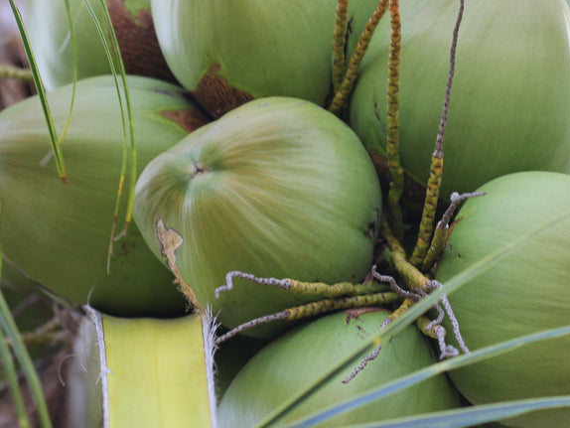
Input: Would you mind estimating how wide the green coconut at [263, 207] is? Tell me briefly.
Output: 19.0 cm or so.
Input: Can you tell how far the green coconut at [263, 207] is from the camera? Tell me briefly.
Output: It's roughly 92.2 cm from the lens.
